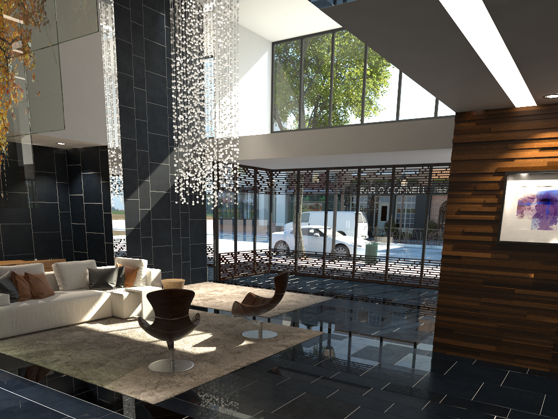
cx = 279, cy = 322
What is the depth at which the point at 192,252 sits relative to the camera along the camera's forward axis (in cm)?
1078

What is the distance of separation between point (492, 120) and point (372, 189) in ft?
20.6

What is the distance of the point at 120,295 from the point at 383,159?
6187 millimetres

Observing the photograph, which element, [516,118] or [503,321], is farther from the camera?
[503,321]

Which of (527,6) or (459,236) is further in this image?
(459,236)

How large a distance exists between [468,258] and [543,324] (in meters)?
1.09

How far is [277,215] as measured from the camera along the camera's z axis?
1300 cm

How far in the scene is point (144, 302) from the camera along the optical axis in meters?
7.22

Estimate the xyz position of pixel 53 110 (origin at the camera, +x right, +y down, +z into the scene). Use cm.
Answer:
(-166, -156, 346)

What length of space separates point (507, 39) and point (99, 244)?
7.93m

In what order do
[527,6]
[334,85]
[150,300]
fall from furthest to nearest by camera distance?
[334,85] → [150,300] → [527,6]

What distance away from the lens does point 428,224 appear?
10800 millimetres

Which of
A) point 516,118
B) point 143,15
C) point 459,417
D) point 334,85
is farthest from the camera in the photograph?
point 334,85

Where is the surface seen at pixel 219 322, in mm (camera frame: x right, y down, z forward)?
(-913, 3, 7188)

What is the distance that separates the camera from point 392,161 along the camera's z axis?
10.3 meters

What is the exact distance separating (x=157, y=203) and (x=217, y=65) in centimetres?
362

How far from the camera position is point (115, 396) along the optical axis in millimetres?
4302

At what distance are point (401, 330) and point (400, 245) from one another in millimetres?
4841

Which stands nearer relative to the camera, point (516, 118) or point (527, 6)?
point (527, 6)

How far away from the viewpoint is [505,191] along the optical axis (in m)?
5.11

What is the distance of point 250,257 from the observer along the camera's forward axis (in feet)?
41.0

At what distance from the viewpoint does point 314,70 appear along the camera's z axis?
38.2ft

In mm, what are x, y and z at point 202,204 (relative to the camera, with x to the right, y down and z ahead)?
(-1755, -2713, 10849)
